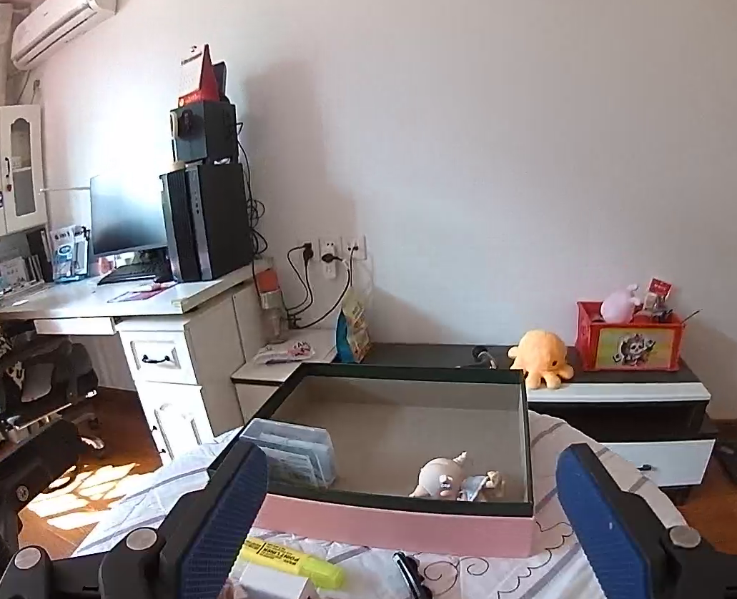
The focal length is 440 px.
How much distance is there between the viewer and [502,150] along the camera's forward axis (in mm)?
1313

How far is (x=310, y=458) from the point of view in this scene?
379 mm

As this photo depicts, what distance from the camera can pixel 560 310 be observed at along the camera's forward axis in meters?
1.386

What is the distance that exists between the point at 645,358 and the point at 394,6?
141.8cm

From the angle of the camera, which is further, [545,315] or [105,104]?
[105,104]

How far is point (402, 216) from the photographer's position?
1.454 metres

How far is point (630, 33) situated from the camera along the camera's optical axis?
108.0 centimetres

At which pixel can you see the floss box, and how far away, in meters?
(293, 453), 0.381 meters

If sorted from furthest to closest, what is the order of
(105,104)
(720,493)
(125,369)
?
(125,369)
(105,104)
(720,493)

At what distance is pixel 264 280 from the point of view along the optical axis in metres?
1.512

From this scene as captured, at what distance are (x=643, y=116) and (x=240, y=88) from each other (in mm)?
1424

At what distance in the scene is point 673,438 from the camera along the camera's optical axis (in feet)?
3.251

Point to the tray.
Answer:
(396, 523)

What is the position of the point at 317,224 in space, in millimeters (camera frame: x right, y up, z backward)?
(-181, 266, -1539)

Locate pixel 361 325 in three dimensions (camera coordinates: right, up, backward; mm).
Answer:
(-24, -87, -1469)

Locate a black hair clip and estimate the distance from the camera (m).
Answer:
(421,595), 0.253 m

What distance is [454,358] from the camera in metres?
1.393

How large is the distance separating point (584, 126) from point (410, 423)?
47.08 inches

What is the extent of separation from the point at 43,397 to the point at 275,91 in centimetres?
149.2

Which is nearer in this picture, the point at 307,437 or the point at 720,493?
the point at 307,437
